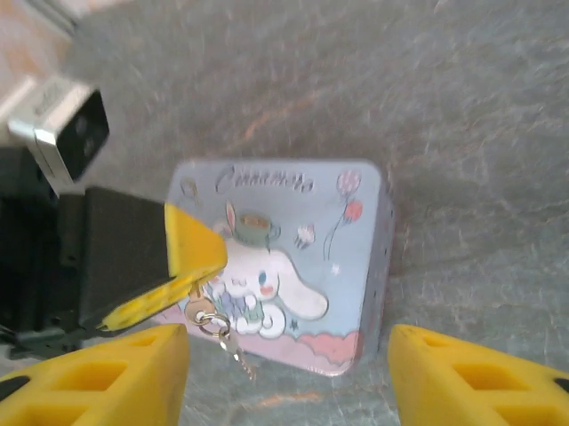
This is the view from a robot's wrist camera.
**In this image, which is closer: the point at column 481, row 358 or the point at column 374, row 223?**
point at column 481, row 358

**Am I right that the point at column 519, row 323 is closer to the camera than the point at column 248, row 80, or not? Write 1 for yes and 0 for no.**
1

**Is the point at column 201, row 102 nearer than 30 cm to the camera or not? Write 1 for yes and 0 for no.**
0

**What depth would a depth sensor at the camera report for the point at column 458, row 202 (cm)?**
26.0

**For this image, determine the depth of the point at column 285, row 33. [cm]**
39.6

